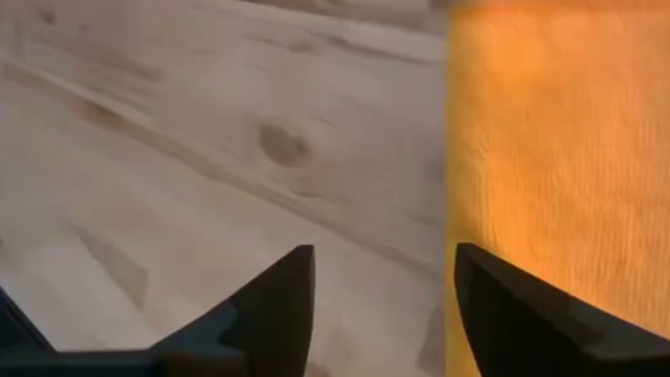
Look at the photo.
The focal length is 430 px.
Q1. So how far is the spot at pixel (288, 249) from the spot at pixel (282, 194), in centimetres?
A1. 2.8 cm

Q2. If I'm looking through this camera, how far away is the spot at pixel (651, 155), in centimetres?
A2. 12.6 cm

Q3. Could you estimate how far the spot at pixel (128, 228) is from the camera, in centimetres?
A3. 29.8 cm

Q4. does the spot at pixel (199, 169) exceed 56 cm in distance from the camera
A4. no

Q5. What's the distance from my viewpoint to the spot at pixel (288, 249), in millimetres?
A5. 215 mm

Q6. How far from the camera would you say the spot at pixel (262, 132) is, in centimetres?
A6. 22.1 cm

